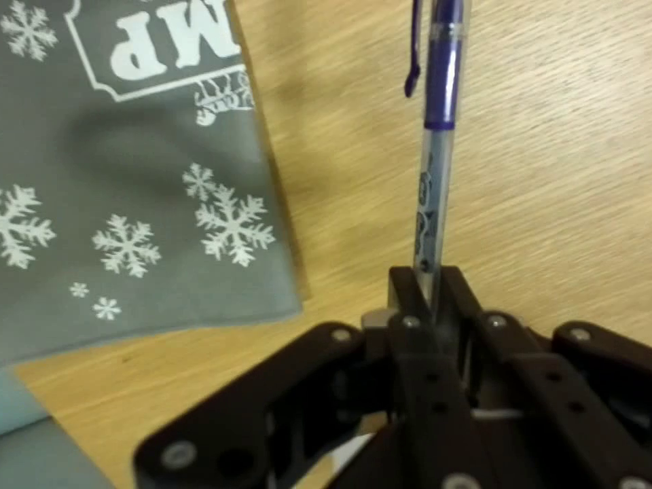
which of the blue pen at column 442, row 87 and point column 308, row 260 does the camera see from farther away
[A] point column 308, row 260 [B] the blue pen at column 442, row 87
A
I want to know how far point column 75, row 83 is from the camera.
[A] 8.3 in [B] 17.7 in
A
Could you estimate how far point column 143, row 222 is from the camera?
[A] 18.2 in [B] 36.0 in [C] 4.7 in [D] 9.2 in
D
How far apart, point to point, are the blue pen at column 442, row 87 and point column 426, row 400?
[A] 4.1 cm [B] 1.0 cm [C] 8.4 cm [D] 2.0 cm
C
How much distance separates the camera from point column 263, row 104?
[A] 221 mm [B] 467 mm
A
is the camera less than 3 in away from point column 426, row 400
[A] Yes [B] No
B
